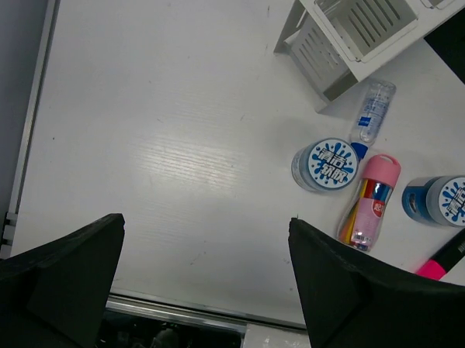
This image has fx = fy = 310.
Query: How far do I need to slide sideways to line up with the pink tube @ (372, 203)? Roughly is fine.
Result: right 205 millimeters
Query: What forward distance along the gripper's axis separates the fingertips from the cleaning gel jar @ (325, 165)? Roughly is fine.
Result: ~169 millimeters
Query: How far do I need to slide sideways to line up with the cleaning gel jar @ (325, 165)? Roughly is fine.
Result: right 134 millimeters
